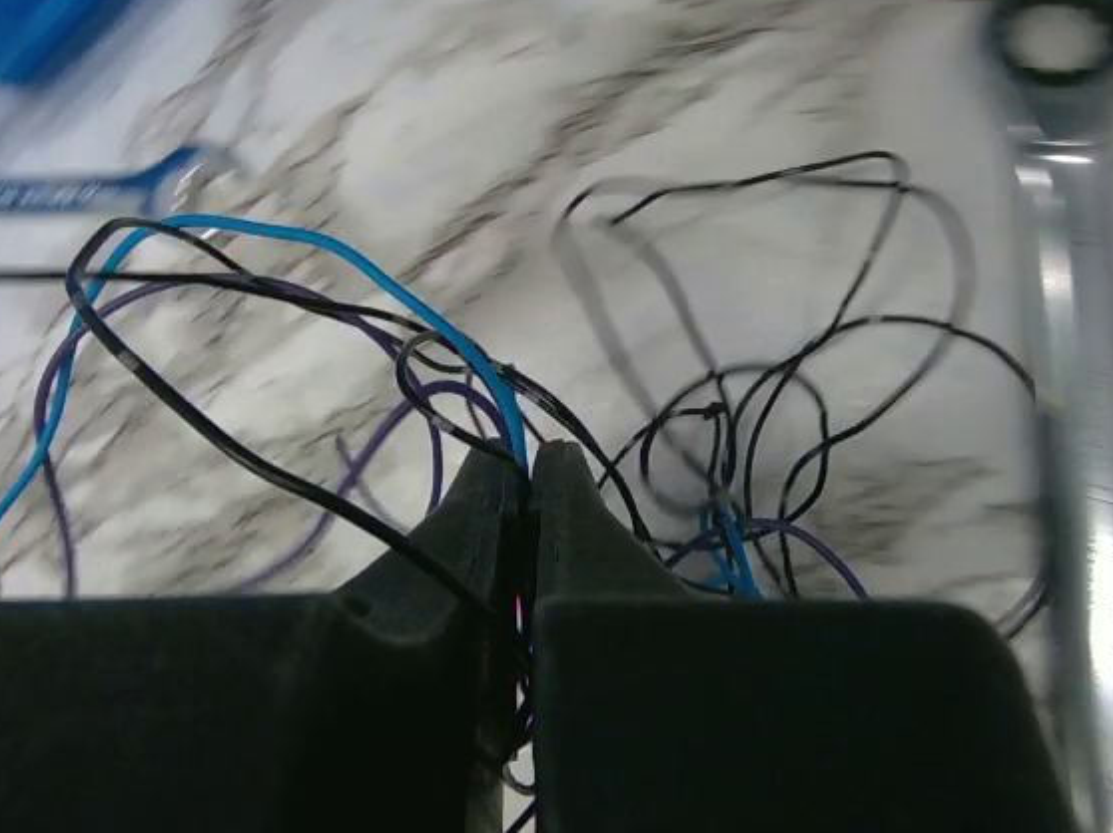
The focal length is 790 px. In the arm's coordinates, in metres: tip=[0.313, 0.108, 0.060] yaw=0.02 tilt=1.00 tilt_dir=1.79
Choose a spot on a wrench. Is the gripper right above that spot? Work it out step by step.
Wrench: pixel (1090, 375)
Spot straight below the gripper: (596, 455)
Error right in the image ≈ 0.106 m
Error up in the image ≈ 0.016 m
Image right, in the arm's axes = (cos(yaw), sin(yaw)) = (cos(0.02), sin(0.02)) = (1.000, 0.020)
Image up, in the arm's axes = (-sin(yaw), cos(yaw)) = (-0.020, 1.000)
Move = error right × image right + error up × image up = 0.106 × (1.000, 0.020) + 0.016 × (-0.020, 1.000) = (0.106, 0.018) m
New position = tip + move = (0.313, 0.108) + (0.106, 0.018) = (0.419, 0.126) m
Length of the move = √(0.106² + 0.018²) = 0.108 m
Lined up (within 0.02 m)? 0.108 ≥ 0.02, so no
